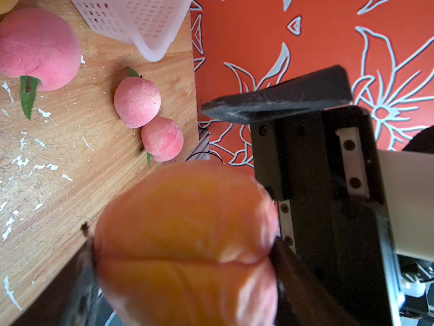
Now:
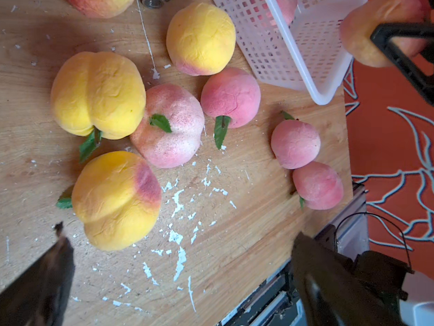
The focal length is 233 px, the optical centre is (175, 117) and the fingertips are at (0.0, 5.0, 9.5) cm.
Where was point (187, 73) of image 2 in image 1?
out of view
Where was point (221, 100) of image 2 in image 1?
[15, 54]
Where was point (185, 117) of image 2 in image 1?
out of view
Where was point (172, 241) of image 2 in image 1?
out of view
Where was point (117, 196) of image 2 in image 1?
out of view
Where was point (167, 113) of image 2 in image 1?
out of view
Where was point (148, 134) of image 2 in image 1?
out of view
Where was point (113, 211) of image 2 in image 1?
out of view
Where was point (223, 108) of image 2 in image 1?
[21, 66]
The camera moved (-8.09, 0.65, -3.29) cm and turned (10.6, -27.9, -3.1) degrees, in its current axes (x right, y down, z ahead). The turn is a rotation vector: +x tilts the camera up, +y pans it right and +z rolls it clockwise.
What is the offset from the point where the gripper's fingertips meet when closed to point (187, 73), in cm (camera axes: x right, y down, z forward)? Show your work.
Same point in image 1: out of view, so can't triangulate
Estimated depth ≈ 28.7 cm
Right of the camera ≈ 1.5 cm
Down from the camera ≈ -5.1 cm
Offset = (right, down, depth) - fingertips = (1.5, -5.1, 28.7) - (0.0, 5.0, 9.5) = (1.5, -10.1, 19.2) cm
Would the fingertips close on that exact spot? no
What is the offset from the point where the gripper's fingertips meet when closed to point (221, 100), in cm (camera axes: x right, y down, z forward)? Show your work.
Same point in image 1: (15, 54)
Lens distortion: small
Corrected for the turn = (15, 54) rotated by (-10.6, 27.9, 3.1) degrees = (152, 102)
Shift in x = 152 - 221 = -69 px
Pixels from centre = 152 - 175 = -23 px
Depth = (focal length · move right - pixels from centre · move ahead) / shift = (233 · (-8.09) - (-23) · (-3.29)) / (-69) = (-1884.97 - 75.67) / (-69) = -1960.64 / (-69) = 28.4 cm
Right of the camera = (x - centre x) · depth / focal length = (221 - 175) · 28.4 / 233 = 5.6 cm
Down from the camera = (y - centre y) · depth / focal length = (100 - 117) · 28.4 / 233 = -2.1 cm
Offset = (right, down, depth) - fingertips = (5.6, -2.1, 28.4) - (0.0, 5.0, 9.5) = (5.6, -7.1, 18.9) cm
Would the fingertips close on that exact spot? no
